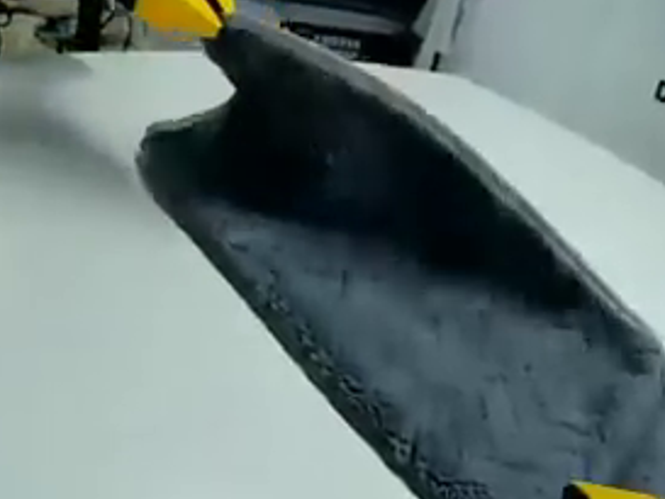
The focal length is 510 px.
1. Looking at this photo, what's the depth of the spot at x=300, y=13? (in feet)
7.0 feet
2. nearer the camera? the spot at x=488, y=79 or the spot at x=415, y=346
The spot at x=415, y=346
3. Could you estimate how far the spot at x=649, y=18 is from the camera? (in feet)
6.5 feet
